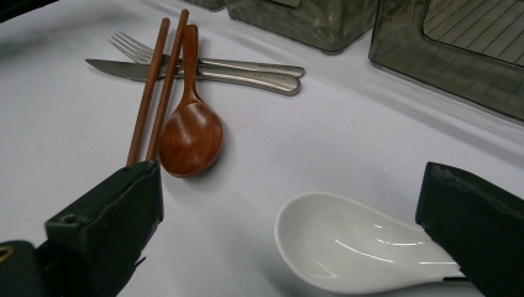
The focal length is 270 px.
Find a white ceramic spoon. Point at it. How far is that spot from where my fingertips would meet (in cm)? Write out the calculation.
Where the fingertips would meet: at (283, 164), depth ≈ 11.2 cm
White ceramic spoon: at (346, 246), depth ≈ 11.7 cm
Forward = object depth − fingertip depth = 11.7 − 11.2 = 0.5 cm
Right of the fingertips ≈ 2.8 cm
Down from the fingertips ≈ 3.6 cm
Distance = √(forward² + right² + down²) = √(0.5² + 2.8² + 3.6²) = 4.6 cm
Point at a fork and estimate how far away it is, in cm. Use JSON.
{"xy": [247, 63], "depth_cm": 22.8}
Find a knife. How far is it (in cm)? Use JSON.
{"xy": [124, 68], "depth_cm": 25.7}
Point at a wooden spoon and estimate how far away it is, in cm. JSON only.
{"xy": [190, 135], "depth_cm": 16.8}
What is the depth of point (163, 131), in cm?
17.8
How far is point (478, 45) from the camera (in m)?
0.194
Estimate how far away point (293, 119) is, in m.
0.182
